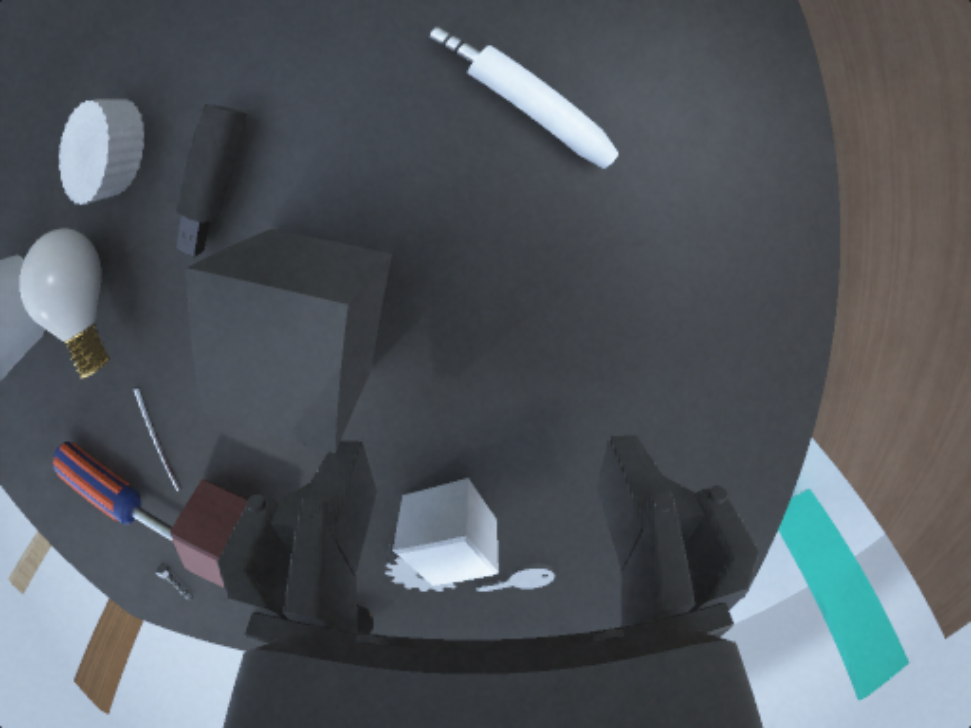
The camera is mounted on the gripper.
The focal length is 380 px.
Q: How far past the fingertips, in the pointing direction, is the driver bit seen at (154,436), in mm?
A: 25 millimeters ahead.
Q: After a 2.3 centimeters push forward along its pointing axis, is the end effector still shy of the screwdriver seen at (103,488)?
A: No.
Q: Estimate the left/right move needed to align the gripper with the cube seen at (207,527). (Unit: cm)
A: My estimate is 12.8 centimeters to the left.
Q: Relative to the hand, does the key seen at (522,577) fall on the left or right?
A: I'm going with right.
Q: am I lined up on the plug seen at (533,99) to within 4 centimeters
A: No.
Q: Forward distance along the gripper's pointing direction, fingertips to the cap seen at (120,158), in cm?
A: 1.6 centimeters.
